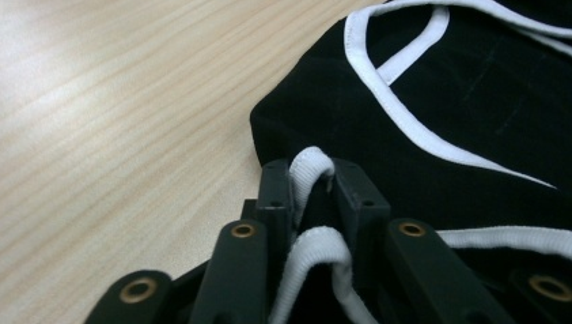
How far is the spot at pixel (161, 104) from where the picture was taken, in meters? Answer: About 0.142 meters.
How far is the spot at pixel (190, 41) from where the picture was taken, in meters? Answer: About 0.165 meters.
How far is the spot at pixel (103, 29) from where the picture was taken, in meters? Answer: About 0.167 meters.
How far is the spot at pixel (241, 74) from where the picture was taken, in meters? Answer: About 0.155 meters.
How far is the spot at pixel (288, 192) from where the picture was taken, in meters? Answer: About 0.083 meters.
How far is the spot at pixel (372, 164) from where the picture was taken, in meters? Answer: About 0.117 meters.
